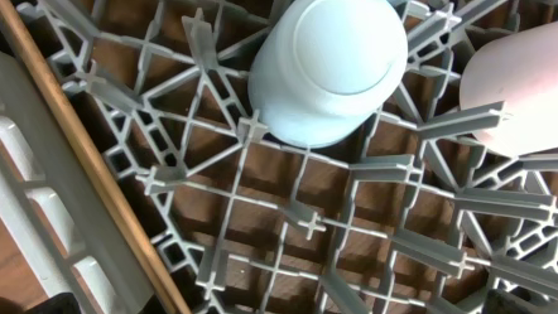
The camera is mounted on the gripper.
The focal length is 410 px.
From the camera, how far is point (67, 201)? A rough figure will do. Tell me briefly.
Roughly 21 centimetres.
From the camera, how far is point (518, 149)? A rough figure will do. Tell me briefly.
Roughly 26 centimetres.
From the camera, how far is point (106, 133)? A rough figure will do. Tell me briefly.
Roughly 26 centimetres.
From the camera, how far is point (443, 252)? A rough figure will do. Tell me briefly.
Roughly 21 centimetres.
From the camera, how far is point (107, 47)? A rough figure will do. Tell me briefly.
Roughly 26 centimetres.
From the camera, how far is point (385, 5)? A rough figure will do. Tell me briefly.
Roughly 18 centimetres.
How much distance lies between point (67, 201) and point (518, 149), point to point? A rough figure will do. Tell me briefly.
Approximately 26 centimetres.
